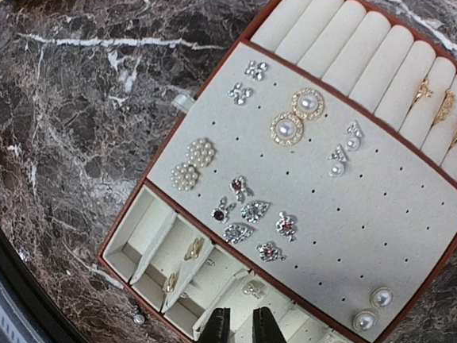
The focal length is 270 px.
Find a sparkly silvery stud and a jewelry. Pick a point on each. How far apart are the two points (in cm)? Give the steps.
Sparkly silvery stud: pixel (253, 211), depth ≈ 12.4 cm
Jewelry: pixel (220, 213), depth ≈ 12.8 cm
Offset across the image ≈ 1.6 cm
Depth offset = 12.8 − 12.4 = 0.4 cm
Total distance = √(offset across the image² + depth offset²) = √(1.6² + 0.4²) = 1.6 cm
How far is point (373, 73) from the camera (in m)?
0.118
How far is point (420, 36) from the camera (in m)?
0.110
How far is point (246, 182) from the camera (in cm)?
12.7
